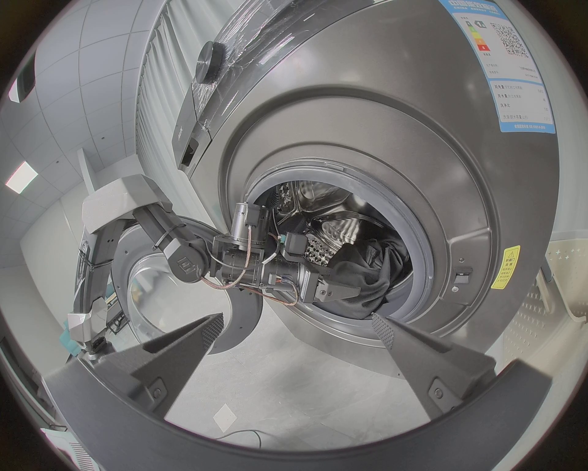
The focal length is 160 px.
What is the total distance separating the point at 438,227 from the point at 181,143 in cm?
44.1

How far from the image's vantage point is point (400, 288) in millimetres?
252

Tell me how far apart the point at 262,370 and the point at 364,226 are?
698 mm

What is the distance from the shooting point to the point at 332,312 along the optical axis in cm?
33.3

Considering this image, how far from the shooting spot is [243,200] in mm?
274

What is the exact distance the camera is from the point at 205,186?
0.314 meters

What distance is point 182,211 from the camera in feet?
6.664

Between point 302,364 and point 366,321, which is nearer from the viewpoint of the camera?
point 366,321

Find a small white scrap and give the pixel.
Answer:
[225,417]

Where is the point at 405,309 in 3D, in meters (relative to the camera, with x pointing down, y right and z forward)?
(0.107, 0.161, 0.188)

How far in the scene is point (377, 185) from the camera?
130mm

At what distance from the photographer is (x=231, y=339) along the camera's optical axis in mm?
410

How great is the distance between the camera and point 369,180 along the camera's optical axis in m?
0.132

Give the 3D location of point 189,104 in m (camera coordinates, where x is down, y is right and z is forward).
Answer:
(-0.225, -0.178, 0.192)

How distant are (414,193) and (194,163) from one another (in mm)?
376

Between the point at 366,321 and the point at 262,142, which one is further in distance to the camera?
the point at 366,321

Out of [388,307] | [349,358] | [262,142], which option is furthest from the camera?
[349,358]

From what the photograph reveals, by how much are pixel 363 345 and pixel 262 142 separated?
1.485 feet
